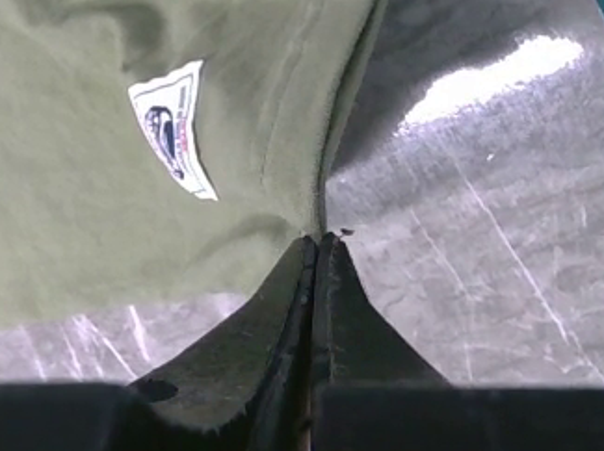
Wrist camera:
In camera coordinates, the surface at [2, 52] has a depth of 27.2cm.
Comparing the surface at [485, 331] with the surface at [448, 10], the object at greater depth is the surface at [485, 331].
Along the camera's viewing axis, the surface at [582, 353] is 23.2cm out.
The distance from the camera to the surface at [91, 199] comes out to 29.5cm.
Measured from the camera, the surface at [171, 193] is 27.2cm away.
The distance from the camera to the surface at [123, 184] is 28.2cm.
